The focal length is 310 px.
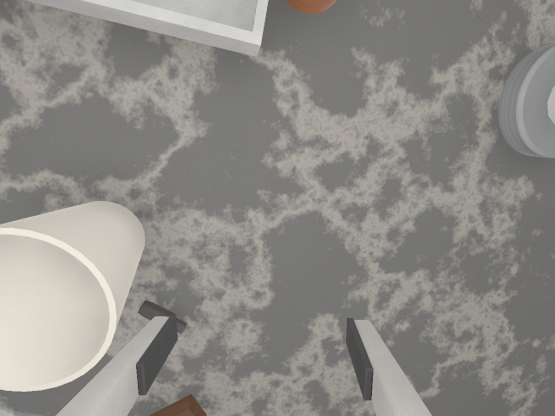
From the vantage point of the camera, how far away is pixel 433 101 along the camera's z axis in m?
0.251

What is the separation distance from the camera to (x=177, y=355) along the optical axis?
27.5 cm

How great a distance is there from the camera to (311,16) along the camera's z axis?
0.731ft

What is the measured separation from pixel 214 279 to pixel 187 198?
0.072 m

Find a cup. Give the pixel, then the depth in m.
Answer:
(63, 291), 0.211 m

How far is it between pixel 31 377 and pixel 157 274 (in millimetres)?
106

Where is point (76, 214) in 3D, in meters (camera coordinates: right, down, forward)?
(-0.113, 0.004, 0.177)

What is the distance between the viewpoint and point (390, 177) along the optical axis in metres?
0.262

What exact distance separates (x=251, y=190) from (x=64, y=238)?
5.27 inches

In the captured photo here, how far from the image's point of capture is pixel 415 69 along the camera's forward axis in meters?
0.243

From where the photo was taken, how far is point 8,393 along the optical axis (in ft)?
0.856

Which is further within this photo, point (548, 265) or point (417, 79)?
point (548, 265)

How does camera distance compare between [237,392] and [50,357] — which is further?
[237,392]

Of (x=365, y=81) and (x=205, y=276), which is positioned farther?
(x=205, y=276)

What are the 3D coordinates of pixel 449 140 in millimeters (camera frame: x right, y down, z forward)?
(143, -56, 262)

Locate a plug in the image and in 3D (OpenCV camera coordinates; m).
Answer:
[158,310], at (-0.096, 0.082, 0.252)

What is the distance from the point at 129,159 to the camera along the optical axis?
0.229 metres

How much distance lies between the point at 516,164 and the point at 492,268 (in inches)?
3.90

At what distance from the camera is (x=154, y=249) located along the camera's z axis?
0.815ft
